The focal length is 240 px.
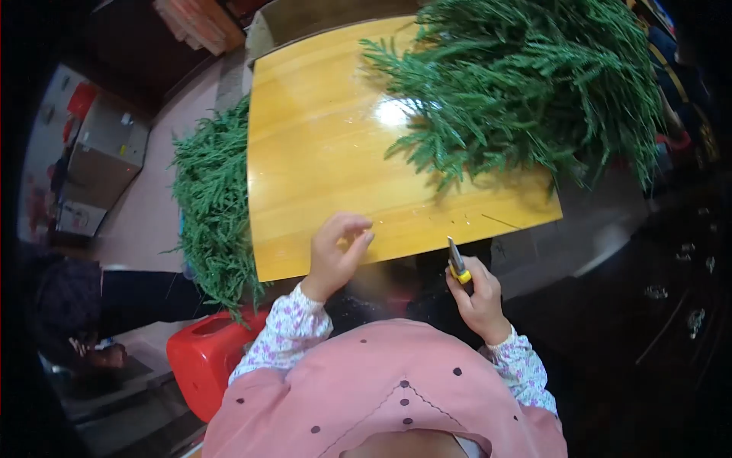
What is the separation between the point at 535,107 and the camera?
253 millimetres

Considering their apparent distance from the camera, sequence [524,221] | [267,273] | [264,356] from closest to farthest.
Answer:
1. [264,356]
2. [524,221]
3. [267,273]

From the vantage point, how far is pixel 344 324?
42.4 centimetres

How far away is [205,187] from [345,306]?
0.49 m

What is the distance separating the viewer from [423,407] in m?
0.19

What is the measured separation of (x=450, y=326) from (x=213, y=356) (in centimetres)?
60.8

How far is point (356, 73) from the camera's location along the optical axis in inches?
16.28

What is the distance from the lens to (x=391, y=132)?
39.7 centimetres

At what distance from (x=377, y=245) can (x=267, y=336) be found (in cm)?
23.0

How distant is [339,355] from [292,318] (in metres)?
0.09

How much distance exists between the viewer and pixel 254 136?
426 millimetres

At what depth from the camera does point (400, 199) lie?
1.264 ft

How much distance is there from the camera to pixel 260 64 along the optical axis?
44.8 cm

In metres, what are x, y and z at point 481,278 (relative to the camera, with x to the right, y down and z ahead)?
(0.138, 0.060, 0.287)

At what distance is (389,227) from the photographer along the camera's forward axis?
0.38 metres

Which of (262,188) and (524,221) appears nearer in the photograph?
(524,221)

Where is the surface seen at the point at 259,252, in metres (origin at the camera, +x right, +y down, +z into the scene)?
(-0.225, 0.035, 0.404)

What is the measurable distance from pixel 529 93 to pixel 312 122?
1.267ft

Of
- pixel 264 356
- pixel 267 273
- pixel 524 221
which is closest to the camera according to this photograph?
pixel 264 356

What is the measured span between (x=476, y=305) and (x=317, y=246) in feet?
0.73

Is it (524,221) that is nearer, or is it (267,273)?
(524,221)

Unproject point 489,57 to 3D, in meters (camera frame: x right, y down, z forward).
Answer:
(0.203, -0.320, 0.301)

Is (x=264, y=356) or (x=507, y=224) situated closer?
(x=264, y=356)
